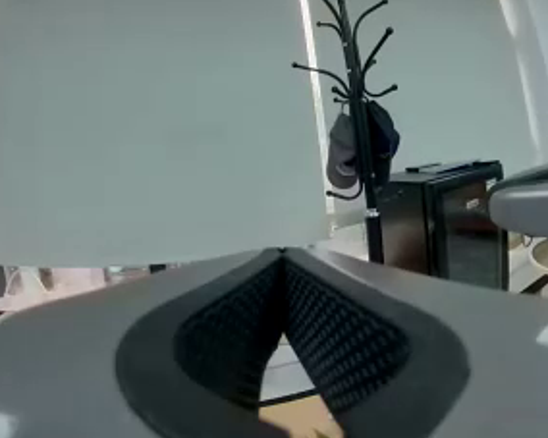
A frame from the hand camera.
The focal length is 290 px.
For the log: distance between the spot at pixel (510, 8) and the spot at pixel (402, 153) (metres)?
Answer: 1.721 metres
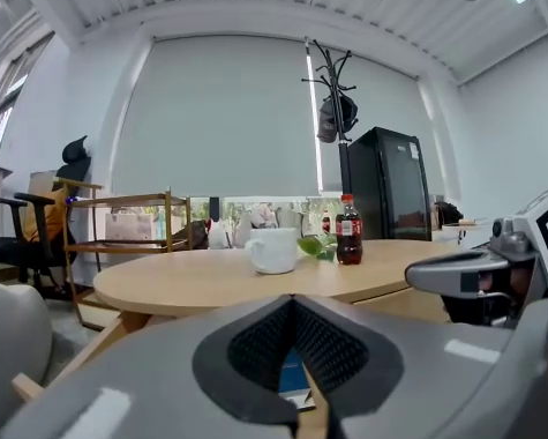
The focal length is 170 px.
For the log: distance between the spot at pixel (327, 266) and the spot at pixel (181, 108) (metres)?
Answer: 1.698 metres
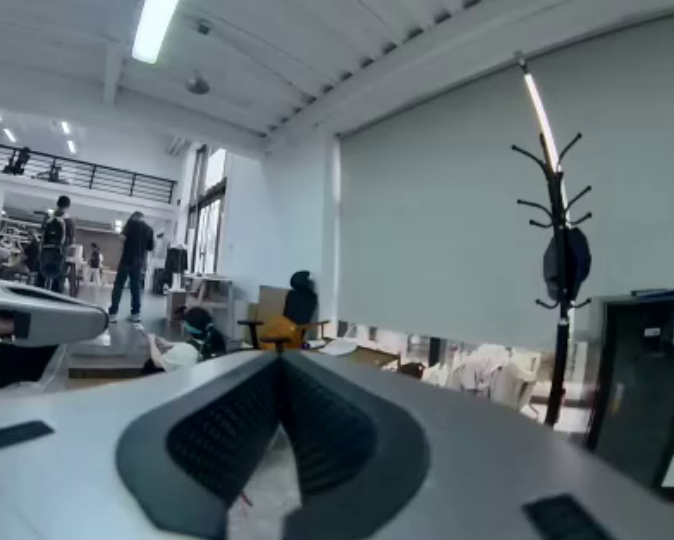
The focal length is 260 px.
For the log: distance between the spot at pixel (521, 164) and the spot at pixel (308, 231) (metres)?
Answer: 1.851 metres
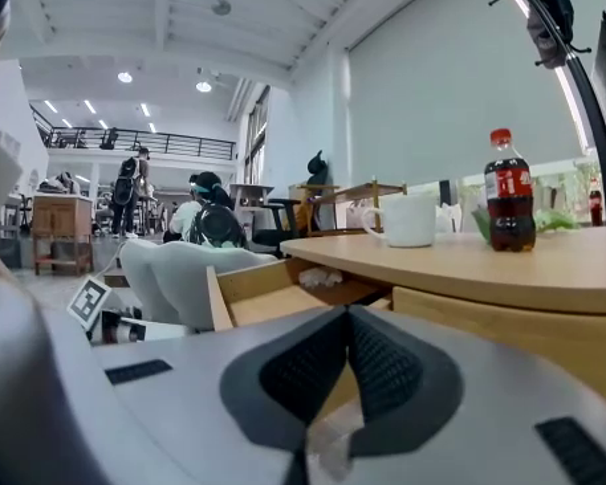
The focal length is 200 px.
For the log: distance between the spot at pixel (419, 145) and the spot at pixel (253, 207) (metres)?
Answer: 2.270 metres
